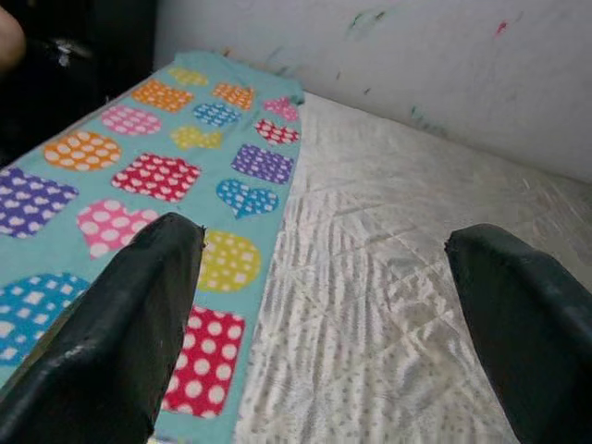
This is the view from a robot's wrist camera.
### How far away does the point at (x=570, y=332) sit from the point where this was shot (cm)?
6.0

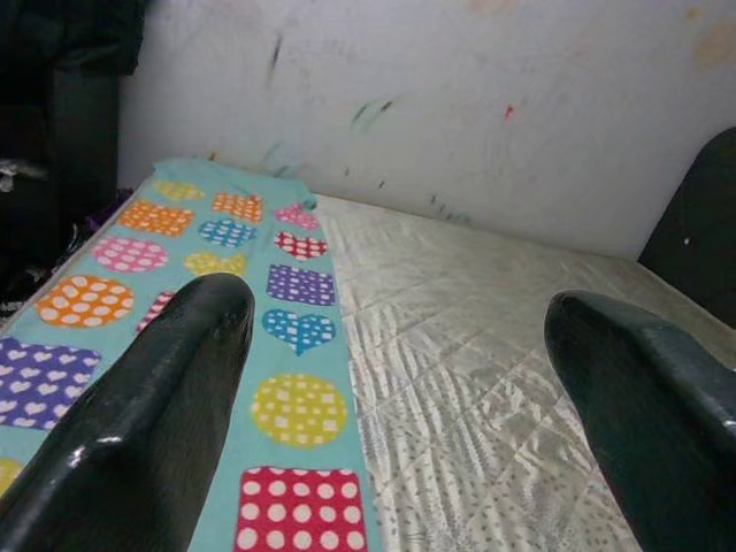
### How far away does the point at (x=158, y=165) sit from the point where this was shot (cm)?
120.6

